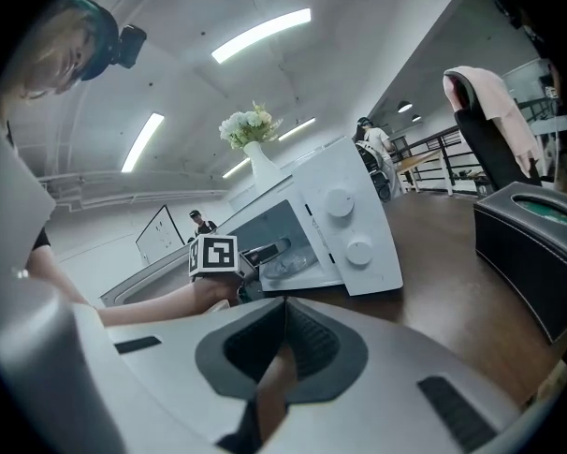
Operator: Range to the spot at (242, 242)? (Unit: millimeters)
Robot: about 425 millimeters
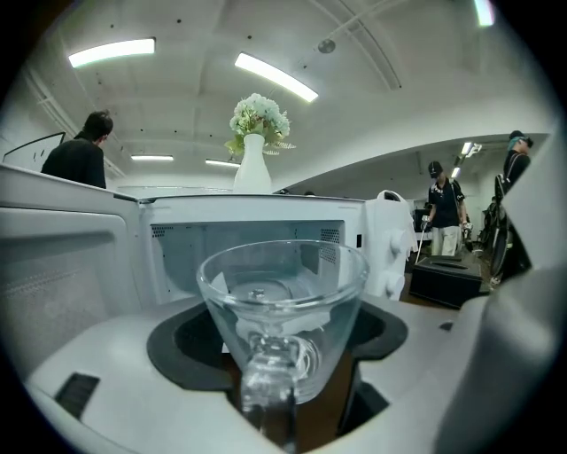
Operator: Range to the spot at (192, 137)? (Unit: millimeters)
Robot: about 3322 millimeters
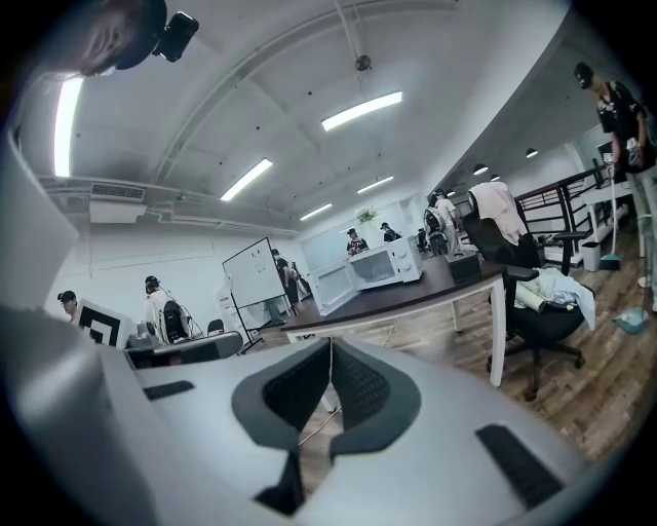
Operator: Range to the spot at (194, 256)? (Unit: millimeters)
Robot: about 2834 millimeters
